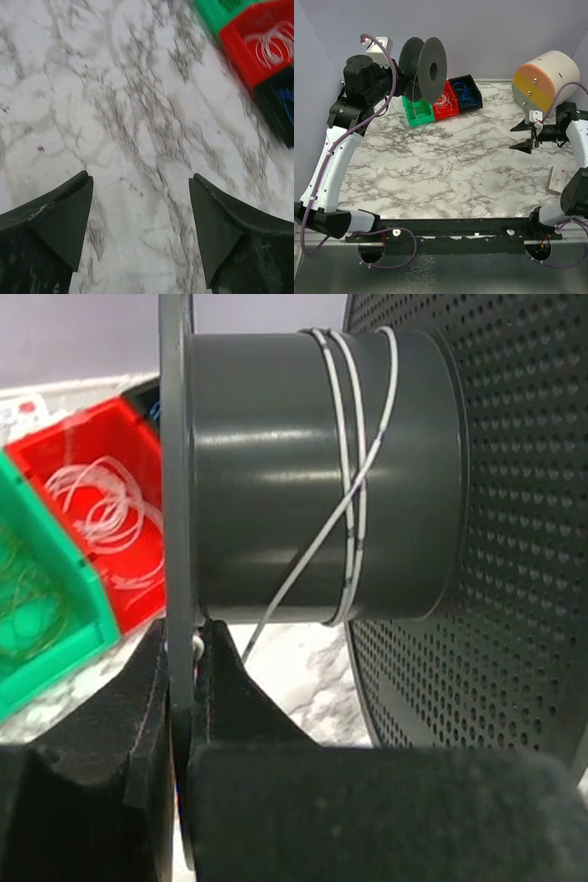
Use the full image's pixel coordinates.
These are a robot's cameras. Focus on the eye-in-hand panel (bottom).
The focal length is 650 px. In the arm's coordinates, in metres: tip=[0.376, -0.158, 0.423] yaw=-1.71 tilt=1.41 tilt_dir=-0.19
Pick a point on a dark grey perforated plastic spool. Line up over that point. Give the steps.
Dark grey perforated plastic spool: pixel (479, 479)
Where the gripper would land: (67, 838)
Error right in the image ≈ 0.053 m
Error up in the image ≈ 0.025 m
Image right, in the arm's axes = (cos(yaw), sin(yaw)) = (cos(-1.71), sin(-1.71)) = (-0.139, -0.990)
Image up, in the arm's axes = (-sin(yaw), cos(yaw)) = (0.990, -0.139)
Move = error right · image right + error up · image up = 0.053 · (-0.139, -0.990) + 0.025 · (0.990, -0.139) = (0.017, -0.056) m
New position = tip + move = (0.376, -0.158) + (0.017, -0.056) = (0.393, -0.214) m
Length of the move = √(0.017² + (-0.056)²) = 0.059 m
Lined up before moving (within 0.02 m)? 0.059 ≥ 0.02, so no
